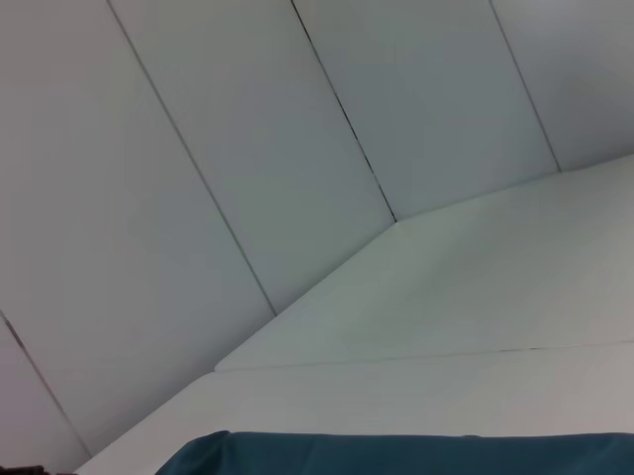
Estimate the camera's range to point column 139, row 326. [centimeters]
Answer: About 100cm
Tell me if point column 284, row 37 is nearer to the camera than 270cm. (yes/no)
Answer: Yes
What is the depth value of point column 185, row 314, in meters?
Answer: About 1.05m
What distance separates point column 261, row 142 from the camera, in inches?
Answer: About 46in
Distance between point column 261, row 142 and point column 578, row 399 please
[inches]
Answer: About 34in
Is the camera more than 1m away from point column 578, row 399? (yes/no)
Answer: No
